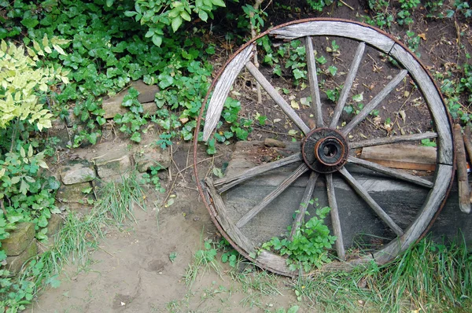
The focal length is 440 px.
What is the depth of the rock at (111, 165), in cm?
365.8
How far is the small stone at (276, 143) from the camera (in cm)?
341.4
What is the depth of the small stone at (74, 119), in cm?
367.0
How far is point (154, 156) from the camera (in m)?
3.756
